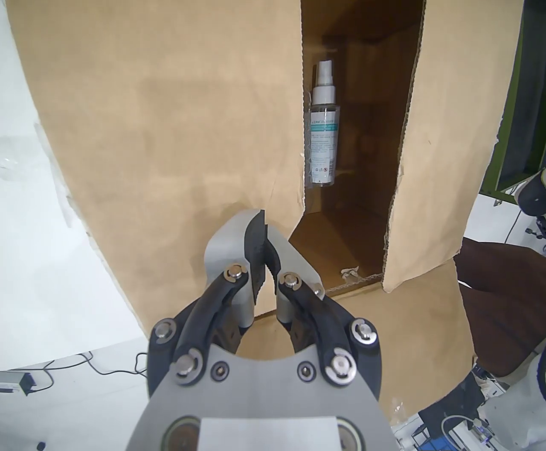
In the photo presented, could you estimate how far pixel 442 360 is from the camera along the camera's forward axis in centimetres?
17.9

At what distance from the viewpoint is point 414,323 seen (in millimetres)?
182

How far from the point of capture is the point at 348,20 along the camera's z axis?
185 mm

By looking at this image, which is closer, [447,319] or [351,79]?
[447,319]

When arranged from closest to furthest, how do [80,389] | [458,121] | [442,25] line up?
1. [442,25]
2. [458,121]
3. [80,389]

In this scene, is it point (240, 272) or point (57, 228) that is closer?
point (240, 272)

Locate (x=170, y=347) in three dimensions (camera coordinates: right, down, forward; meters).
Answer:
(-0.033, 0.042, 0.068)

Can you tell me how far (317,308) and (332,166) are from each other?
0.737ft

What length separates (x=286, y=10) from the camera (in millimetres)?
90

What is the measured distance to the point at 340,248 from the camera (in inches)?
9.05

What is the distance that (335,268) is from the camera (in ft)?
0.661

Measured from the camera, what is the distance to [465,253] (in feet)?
2.208

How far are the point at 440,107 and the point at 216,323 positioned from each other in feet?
0.605

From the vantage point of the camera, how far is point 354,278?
18.9 centimetres

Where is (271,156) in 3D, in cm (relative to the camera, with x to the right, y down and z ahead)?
(0.3, -4.1, 11.9)

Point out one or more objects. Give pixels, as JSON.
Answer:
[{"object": "clear spray bottle", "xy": [323, 128]}]

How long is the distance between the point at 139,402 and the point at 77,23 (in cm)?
185.5

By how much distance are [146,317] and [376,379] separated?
0.454ft
